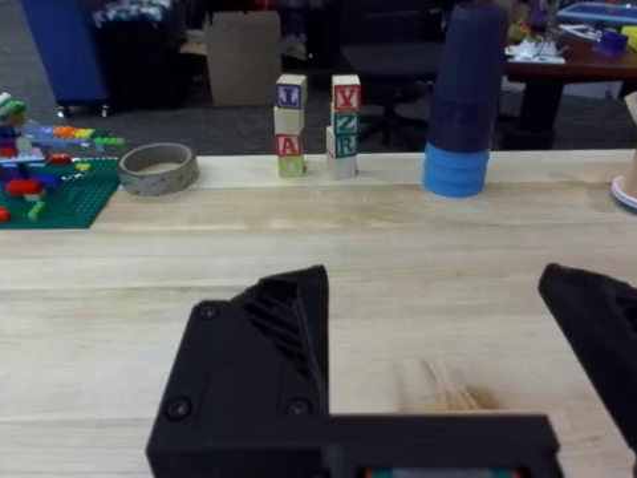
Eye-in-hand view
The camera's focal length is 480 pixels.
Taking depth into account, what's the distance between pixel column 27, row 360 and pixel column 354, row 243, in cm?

30.2 centimeters.

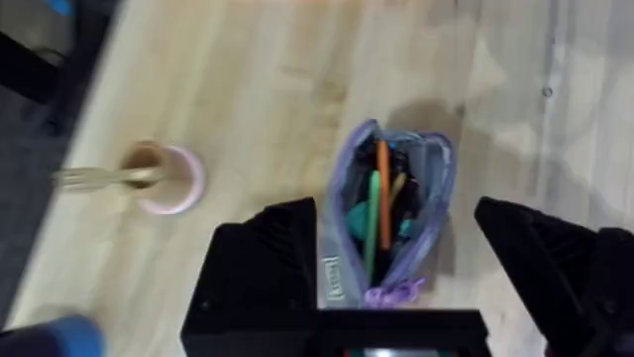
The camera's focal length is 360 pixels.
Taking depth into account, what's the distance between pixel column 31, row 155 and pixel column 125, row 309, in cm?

130.6 centimeters.

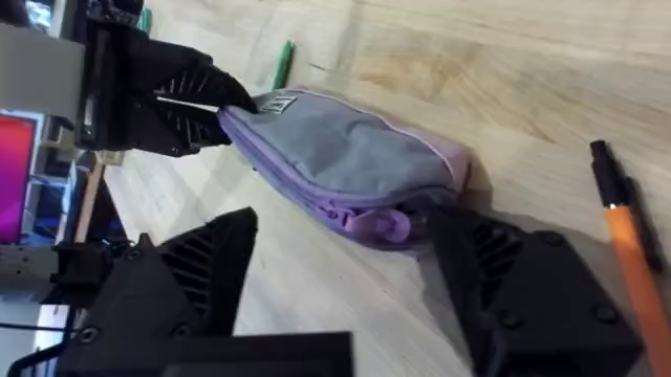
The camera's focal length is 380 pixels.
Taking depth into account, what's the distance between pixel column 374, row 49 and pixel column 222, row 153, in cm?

27.7 centimeters.

